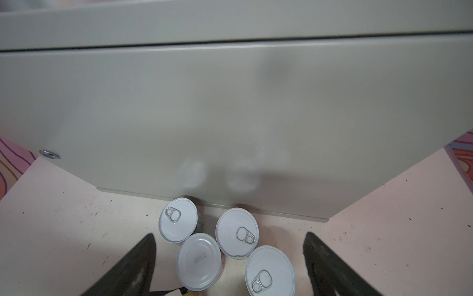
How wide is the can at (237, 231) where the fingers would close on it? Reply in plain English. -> The real-world width of the can at (237, 231) is close to 0.075 m.
